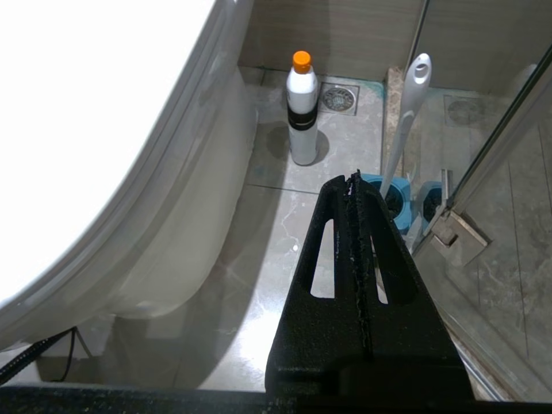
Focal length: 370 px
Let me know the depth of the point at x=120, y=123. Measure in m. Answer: approximately 0.357 m
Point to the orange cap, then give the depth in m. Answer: x=302, y=62, 0.620 m
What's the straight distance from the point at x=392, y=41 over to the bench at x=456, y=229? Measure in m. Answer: not in the image
